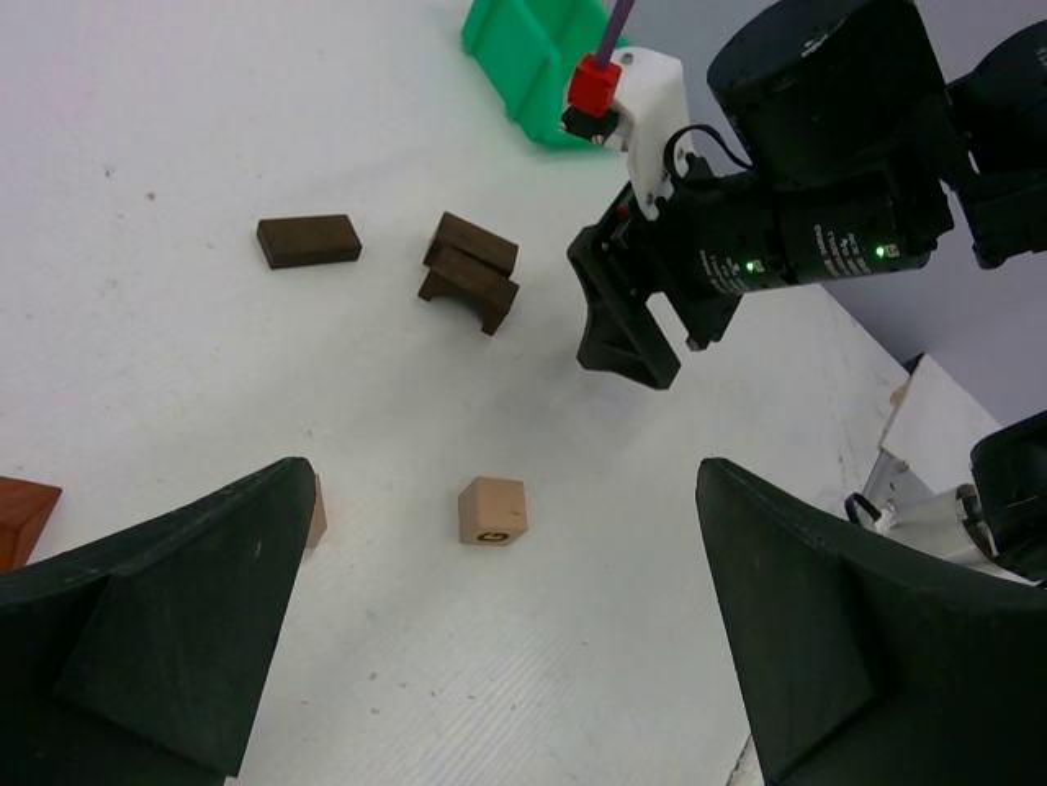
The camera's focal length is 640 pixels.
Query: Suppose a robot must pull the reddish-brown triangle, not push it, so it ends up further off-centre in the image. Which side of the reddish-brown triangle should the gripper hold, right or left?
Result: left
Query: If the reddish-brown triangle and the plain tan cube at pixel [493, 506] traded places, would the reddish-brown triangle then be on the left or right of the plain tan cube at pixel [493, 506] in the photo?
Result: right
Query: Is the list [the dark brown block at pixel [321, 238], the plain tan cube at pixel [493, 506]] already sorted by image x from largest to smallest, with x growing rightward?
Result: no
